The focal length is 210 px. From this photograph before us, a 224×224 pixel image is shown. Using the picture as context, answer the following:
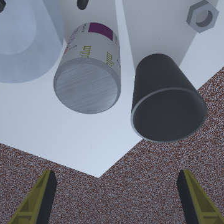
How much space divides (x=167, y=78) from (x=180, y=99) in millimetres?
77

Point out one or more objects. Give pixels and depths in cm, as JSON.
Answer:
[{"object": "can", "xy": [89, 70], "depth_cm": 21.1}, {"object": "cup", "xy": [165, 106], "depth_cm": 32.1}, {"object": "nut", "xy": [206, 21], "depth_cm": 27.7}]

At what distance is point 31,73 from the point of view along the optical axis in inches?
12.64

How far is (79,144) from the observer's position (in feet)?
1.495

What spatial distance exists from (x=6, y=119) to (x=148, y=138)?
11.30 inches

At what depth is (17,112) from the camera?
39.9 cm

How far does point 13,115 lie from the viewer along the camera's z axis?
15.90 inches

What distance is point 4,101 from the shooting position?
14.96 inches

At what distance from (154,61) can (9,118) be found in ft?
0.965

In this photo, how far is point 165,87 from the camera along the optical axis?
0.745ft

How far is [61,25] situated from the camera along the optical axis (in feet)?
0.886

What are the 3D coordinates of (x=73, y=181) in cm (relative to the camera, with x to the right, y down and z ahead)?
(-30.6, 56.2, 169.4)

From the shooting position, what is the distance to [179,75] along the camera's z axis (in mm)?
255

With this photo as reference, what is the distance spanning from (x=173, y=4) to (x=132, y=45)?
7.5 centimetres

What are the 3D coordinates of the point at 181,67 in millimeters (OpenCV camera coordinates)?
(110, -70, 330)
